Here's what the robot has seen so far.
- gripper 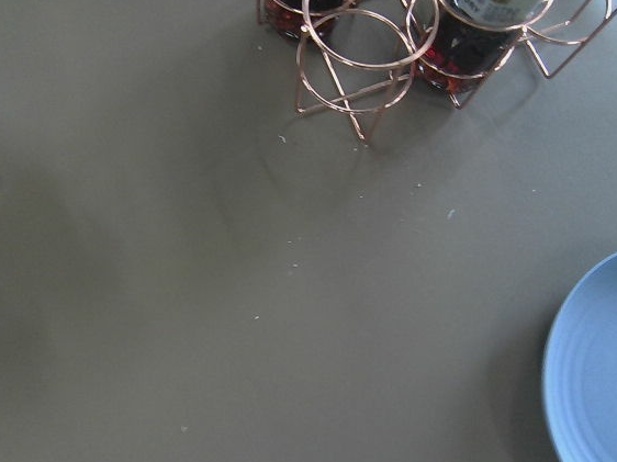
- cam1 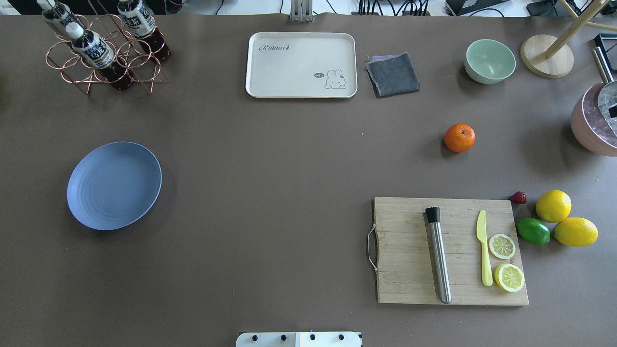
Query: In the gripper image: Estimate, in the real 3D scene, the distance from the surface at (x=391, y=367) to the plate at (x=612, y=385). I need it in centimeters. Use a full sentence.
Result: The 3D distance between the surface at (x=391, y=367) and the plate at (x=612, y=385) comes to 16.6 centimeters.
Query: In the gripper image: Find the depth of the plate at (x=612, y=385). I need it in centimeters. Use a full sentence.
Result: The plate at (x=612, y=385) is at a depth of 37.7 centimeters.
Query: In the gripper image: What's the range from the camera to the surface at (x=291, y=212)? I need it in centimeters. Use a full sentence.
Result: From where the picture was taken, the surface at (x=291, y=212) is about 39.8 centimeters away.
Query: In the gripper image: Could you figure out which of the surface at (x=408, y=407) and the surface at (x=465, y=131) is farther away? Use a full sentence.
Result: Of the surface at (x=408, y=407) and the surface at (x=465, y=131), the one farther from the camera is the surface at (x=465, y=131).
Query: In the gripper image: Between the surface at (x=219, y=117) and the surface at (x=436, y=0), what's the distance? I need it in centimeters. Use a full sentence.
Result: The real-world distance between the surface at (x=219, y=117) and the surface at (x=436, y=0) is approximately 18.3 centimeters.
